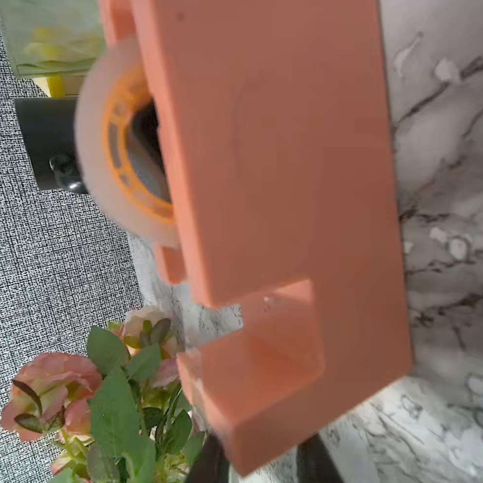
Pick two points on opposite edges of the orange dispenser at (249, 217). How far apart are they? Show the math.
Actual size ≈ 6.6 cm
Edges: (130, 228), (395, 204)
Apparent size = √((395 − 130)² + (228 − 204)²) = 266 px
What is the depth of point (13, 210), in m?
0.574
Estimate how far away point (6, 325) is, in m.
0.581
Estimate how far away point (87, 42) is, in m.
0.302
